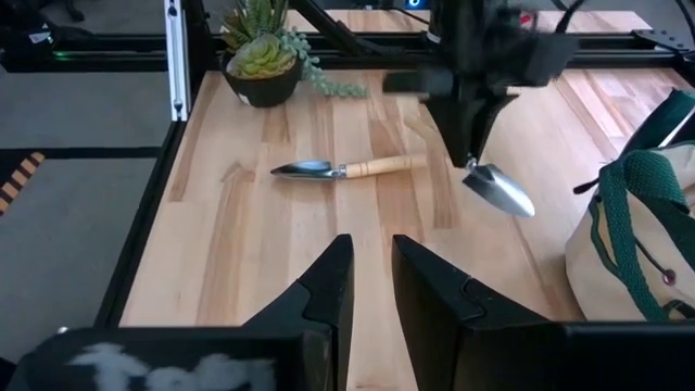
1. If I nudge the trowel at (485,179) closer to the silver blade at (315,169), which way does it travel in the photo, right or left?
left
2. Which way, left or right, should the view swing so the shot moves off the trowel and onto the silver blade?
left
